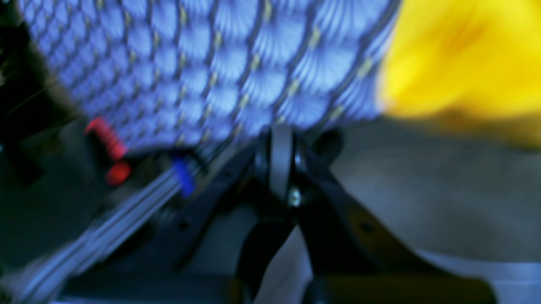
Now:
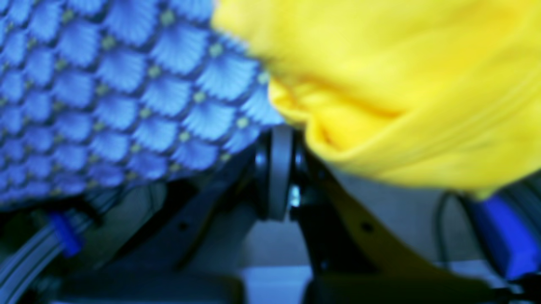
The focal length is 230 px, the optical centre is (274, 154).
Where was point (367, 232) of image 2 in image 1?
on the gripper
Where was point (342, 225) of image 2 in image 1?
on the gripper
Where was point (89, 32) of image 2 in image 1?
out of view
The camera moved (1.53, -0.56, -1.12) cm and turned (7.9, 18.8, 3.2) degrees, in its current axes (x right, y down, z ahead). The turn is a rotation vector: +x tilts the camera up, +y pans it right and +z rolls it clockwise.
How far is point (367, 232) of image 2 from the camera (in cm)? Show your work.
Match in image 1: it moves with the camera, so can't triangulate
Depth by eye ≈ 6.4 cm
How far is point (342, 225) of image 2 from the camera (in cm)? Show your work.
Match in image 1: it moves with the camera, so can't triangulate
Depth by eye ≈ 6.5 cm
